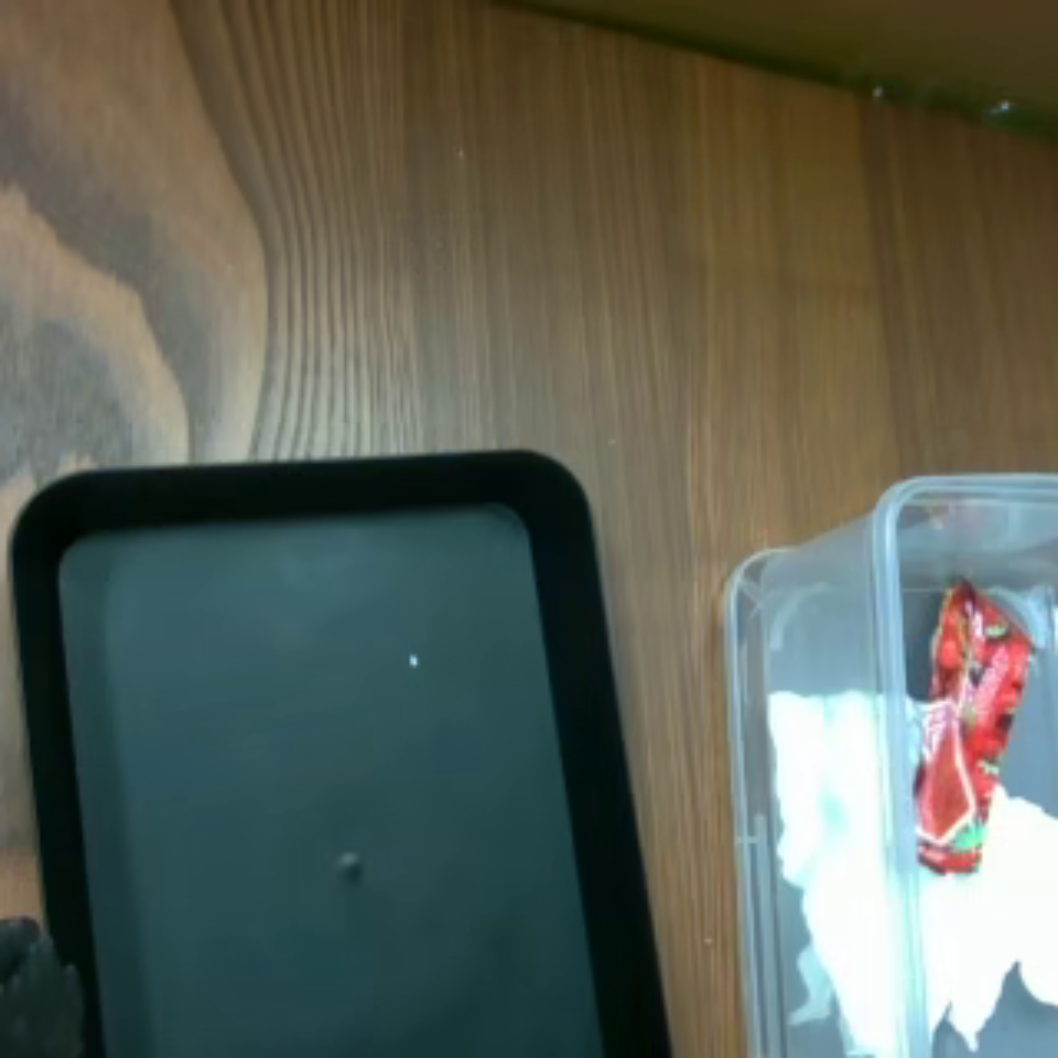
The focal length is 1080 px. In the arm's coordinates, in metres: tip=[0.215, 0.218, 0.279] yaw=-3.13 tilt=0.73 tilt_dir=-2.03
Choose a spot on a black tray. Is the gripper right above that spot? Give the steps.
Black tray: pixel (338, 828)
Where the gripper would land: (254, 838)
Offset right in the picture ≈ 0.028 m
Offset up in the picture ≈ 0.004 m
Picture right, in the arm's axes = (cos(yaw), sin(yaw)) = (cos(-3.13), sin(-3.13)) = (-1.000, -0.012)
Picture up, in the arm's axes = (-sin(yaw), cos(yaw)) = (0.012, -1.000)
Move = offset right * picture right + offset up * picture up = 0.028 * (-1.000, -0.012) + 0.004 * (0.012, -1.000) = (-0.028, -0.004) m
New position = tip + move = (0.215, 0.218) + (-0.028, -0.004) = (0.187, 0.214) m
Distance to move = sqrt((-0.028)^2 + (-0.004)^2) = 0.028 m
Lined up (within 0.02 m)? 0.028 >= 0.02, so no
